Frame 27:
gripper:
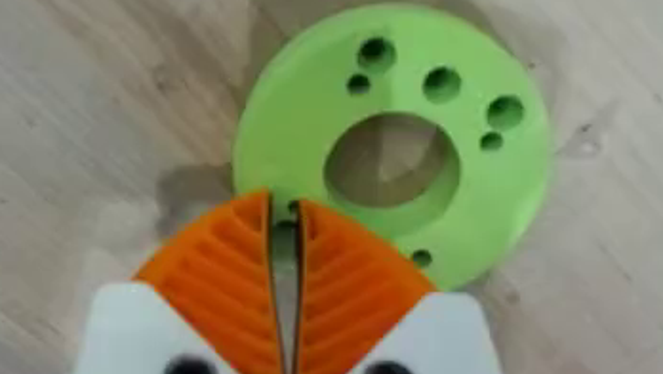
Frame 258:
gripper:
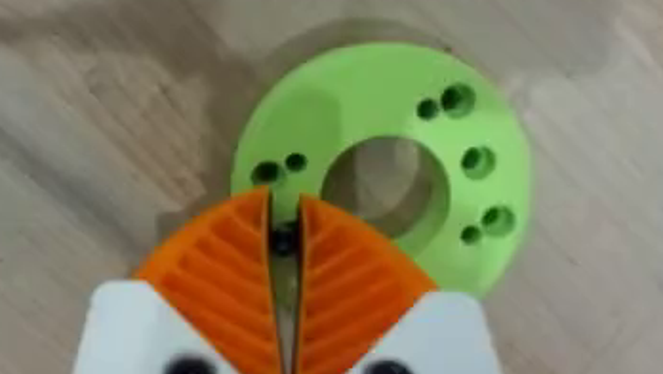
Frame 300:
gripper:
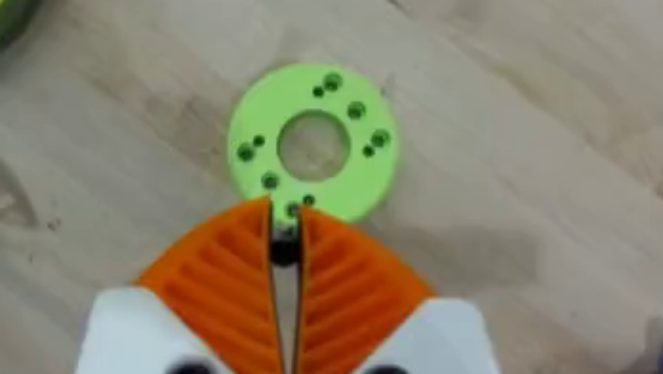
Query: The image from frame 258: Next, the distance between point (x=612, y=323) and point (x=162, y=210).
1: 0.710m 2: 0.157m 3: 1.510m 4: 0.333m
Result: 2
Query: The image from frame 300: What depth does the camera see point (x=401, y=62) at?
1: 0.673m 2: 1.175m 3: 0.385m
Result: 3
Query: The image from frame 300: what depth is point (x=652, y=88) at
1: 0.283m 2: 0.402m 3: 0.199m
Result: 2
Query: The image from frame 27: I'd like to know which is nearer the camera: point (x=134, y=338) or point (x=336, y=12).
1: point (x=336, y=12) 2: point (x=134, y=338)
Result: 2
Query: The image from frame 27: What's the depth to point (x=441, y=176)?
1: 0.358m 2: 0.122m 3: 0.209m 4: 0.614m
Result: 3
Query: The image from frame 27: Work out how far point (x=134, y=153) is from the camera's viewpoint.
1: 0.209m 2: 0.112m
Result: 1
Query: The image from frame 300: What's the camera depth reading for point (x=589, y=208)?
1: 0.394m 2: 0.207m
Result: 1
